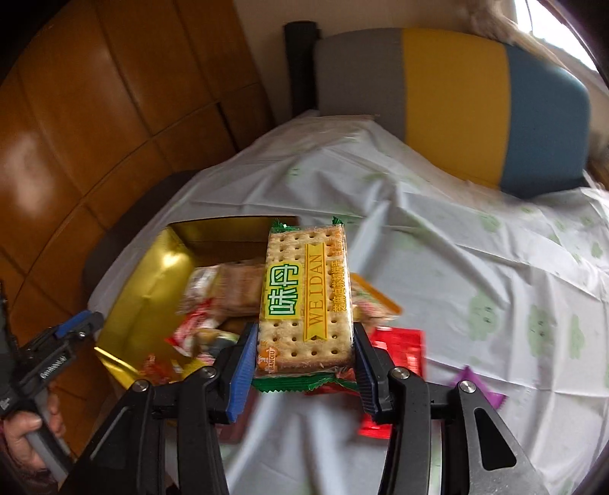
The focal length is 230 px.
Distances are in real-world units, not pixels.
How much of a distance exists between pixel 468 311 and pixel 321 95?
3.079ft

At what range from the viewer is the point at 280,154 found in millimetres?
572

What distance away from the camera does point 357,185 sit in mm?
389

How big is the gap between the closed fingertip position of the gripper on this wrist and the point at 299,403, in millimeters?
120

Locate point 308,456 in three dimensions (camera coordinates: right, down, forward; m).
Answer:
(0.005, 0.175, 0.163)

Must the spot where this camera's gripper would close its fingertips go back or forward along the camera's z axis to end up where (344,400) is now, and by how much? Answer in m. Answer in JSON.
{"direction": "forward", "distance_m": 0.065}

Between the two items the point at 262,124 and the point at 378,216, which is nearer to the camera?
the point at 378,216

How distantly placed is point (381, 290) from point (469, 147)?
718mm

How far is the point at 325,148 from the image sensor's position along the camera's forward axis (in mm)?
456

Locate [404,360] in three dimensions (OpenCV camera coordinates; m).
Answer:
(0.095, 0.089, 0.194)

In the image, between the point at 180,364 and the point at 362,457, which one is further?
the point at 180,364

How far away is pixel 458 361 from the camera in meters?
0.19

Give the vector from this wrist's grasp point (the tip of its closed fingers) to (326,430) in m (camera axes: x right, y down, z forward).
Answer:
(0.020, 0.115, 0.048)

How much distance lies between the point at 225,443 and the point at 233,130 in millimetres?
1307

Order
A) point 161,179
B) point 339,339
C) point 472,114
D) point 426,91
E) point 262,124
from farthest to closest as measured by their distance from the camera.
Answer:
1. point 262,124
2. point 161,179
3. point 426,91
4. point 472,114
5. point 339,339

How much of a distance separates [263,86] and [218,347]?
4.852ft

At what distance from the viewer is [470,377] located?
168 millimetres

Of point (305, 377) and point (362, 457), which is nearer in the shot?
point (305, 377)

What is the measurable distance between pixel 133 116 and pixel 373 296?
3.451ft

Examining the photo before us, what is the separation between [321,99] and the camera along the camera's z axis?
780 millimetres

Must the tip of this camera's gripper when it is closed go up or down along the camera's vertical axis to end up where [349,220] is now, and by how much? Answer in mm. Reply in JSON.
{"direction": "up", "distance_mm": 104}

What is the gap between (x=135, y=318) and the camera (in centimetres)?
32.7

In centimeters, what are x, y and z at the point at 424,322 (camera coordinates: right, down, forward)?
(13.2, 6.0, 22.4)

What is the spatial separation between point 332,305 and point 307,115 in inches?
37.62

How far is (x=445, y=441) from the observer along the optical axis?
50mm

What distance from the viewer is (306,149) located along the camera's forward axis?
1.833 ft

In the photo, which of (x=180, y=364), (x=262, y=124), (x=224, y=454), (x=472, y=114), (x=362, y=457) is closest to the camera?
(x=362, y=457)
